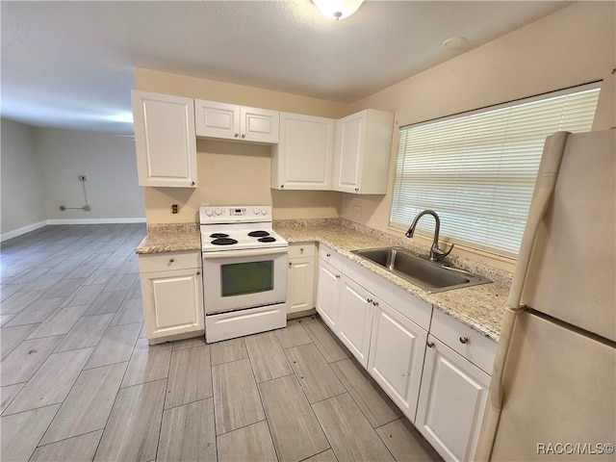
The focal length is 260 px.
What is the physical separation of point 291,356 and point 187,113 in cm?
218

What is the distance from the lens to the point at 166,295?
2082mm

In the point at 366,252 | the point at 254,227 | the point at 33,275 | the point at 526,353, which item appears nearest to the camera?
the point at 526,353

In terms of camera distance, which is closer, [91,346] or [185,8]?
[185,8]

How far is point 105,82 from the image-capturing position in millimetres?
2580

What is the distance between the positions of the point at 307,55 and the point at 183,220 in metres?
1.82

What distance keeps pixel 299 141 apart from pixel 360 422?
7.59ft

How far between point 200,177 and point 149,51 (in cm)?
103

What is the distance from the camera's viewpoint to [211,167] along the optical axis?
100 inches

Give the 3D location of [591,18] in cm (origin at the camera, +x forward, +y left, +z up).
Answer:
(118, -131, 98)

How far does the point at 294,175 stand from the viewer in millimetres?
2598

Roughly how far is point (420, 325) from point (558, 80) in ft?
4.70

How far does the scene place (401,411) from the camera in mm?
1577

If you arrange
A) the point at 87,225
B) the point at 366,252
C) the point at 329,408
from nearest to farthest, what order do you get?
the point at 329,408 < the point at 366,252 < the point at 87,225

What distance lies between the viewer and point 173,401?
1.65 meters

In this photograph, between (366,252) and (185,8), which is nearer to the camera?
(185,8)

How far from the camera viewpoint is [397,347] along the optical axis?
1524 millimetres

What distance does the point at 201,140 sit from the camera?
2432mm

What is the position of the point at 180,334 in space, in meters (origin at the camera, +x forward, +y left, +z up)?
(2.21, 1.10, -0.89)

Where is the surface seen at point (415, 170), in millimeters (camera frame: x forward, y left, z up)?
(2176, -913, 512)

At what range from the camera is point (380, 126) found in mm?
2295

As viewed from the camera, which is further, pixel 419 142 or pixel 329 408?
pixel 419 142

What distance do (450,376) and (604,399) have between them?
1.99 ft
